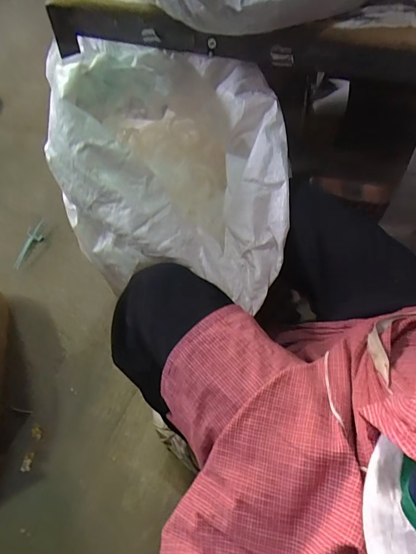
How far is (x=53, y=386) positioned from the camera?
80.1 cm

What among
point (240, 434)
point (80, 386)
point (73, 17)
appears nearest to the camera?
point (240, 434)

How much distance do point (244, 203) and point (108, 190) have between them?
188 millimetres

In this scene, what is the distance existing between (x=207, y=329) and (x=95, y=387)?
0.528 meters

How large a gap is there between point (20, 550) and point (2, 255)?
0.785 m

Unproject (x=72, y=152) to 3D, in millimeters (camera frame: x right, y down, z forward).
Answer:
(-163, -150, 434)

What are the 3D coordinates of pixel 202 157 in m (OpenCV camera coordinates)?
(-0.010, -0.215, 0.646)

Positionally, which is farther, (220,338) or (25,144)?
(25,144)

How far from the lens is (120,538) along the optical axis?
648mm

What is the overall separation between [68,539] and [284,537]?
528 mm

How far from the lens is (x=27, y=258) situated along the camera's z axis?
114.2 centimetres

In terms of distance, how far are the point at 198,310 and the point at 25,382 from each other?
2.371ft

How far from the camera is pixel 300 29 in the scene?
479mm

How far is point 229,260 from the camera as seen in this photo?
1.625 feet

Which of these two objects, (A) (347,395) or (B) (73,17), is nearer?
(A) (347,395)

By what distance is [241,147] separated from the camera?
1.911 ft

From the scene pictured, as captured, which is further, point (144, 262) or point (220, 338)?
point (144, 262)

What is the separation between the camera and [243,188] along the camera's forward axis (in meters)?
0.521

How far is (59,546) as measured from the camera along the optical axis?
637 millimetres

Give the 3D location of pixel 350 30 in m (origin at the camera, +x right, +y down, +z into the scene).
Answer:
(0.191, -0.330, 0.483)

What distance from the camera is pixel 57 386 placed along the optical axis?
2.626 ft

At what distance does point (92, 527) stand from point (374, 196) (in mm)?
1126

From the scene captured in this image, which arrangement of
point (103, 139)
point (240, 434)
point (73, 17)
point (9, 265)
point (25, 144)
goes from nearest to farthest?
point (240, 434) < point (103, 139) < point (73, 17) < point (9, 265) < point (25, 144)
